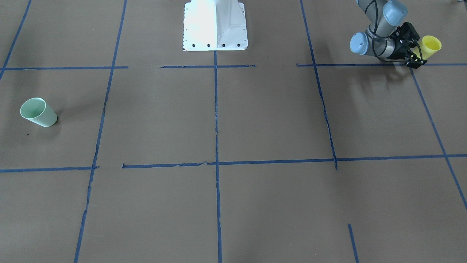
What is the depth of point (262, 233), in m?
0.751
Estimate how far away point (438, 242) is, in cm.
76.6
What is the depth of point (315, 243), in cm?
75.0
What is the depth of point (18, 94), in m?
0.907
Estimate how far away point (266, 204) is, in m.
0.787
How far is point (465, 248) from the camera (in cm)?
75.6
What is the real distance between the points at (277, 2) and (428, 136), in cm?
83.6
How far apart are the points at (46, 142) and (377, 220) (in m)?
1.099
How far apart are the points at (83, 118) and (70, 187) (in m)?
0.239
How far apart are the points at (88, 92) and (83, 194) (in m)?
0.374
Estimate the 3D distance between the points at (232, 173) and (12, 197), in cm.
66.8
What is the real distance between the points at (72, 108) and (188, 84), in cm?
41.6
